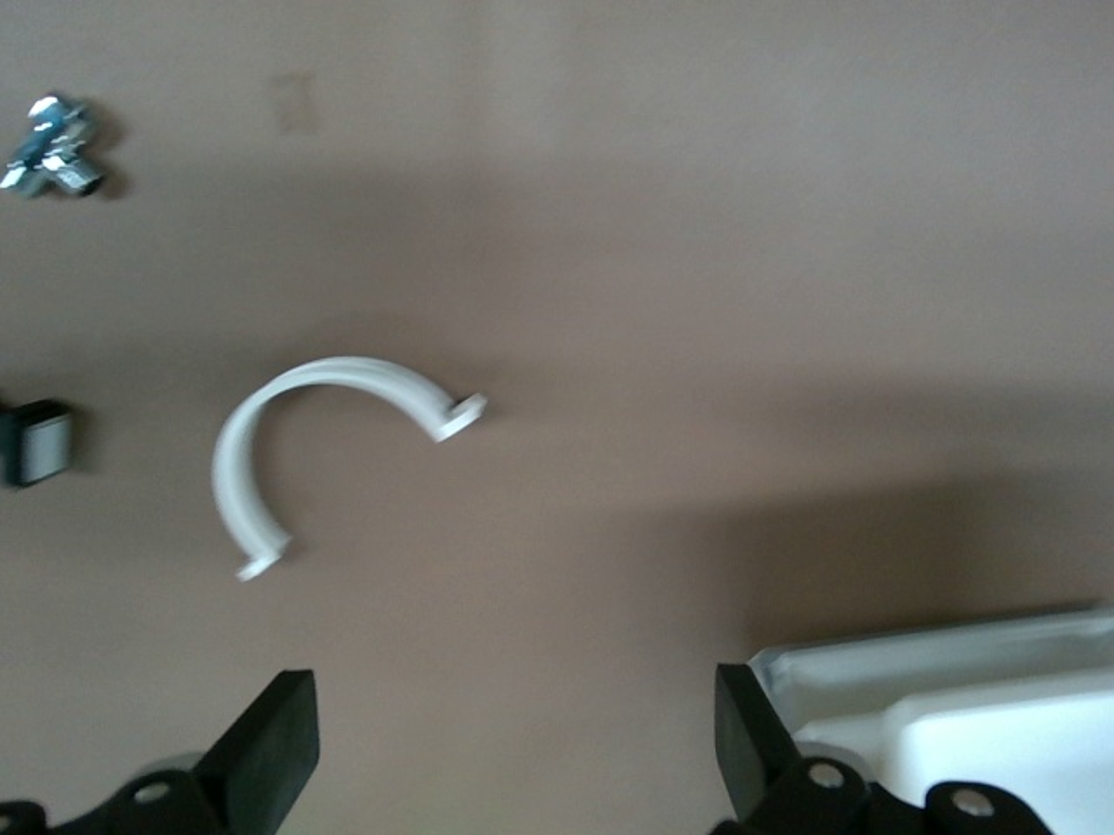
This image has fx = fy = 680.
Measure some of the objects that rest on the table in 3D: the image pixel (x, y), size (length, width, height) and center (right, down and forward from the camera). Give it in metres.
- white curved plastic piece: [263, 541]; [0.202, 0.093, 0.019]; [-0.152, 0.016, 0.429] m

